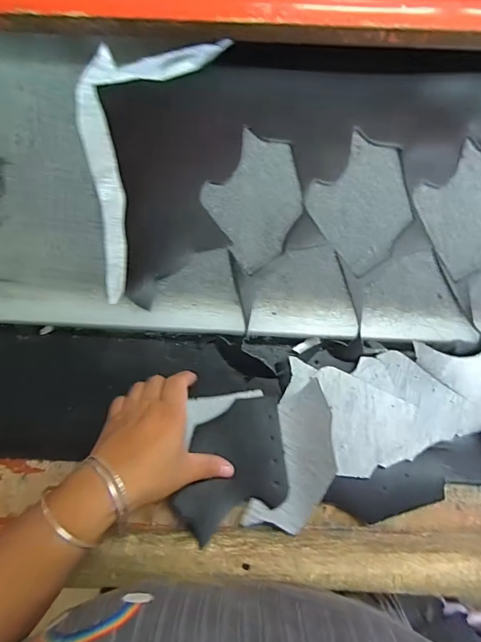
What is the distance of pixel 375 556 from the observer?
37.5 centimetres

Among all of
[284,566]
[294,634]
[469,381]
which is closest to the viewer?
[294,634]

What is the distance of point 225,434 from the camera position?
1.411 ft

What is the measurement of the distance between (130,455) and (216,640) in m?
0.159

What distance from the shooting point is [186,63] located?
45.2 centimetres

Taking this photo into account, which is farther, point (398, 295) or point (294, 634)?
point (398, 295)

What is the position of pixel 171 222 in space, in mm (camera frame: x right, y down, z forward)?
(-73, -105, 438)

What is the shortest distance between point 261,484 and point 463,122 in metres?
0.445

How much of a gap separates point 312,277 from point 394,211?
0.380 ft

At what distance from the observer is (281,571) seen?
1.206 feet

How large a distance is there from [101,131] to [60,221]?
4.35 inches

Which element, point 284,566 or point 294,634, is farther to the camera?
point 284,566

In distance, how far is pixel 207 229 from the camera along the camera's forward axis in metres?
0.436

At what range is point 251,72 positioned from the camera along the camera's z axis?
0.465 meters

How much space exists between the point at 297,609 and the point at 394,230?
355 millimetres

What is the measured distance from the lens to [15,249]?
0.425 metres

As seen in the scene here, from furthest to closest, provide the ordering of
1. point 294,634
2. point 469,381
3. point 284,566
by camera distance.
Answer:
point 469,381 → point 284,566 → point 294,634

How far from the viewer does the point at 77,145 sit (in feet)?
1.457

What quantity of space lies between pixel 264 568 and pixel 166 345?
23.4 cm

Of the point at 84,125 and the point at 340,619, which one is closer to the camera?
the point at 340,619

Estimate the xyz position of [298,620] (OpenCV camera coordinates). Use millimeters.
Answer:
(33, 169, 232)

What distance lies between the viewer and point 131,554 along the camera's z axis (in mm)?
365

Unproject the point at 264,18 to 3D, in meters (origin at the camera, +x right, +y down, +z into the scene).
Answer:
(0.024, -0.296, 0.403)
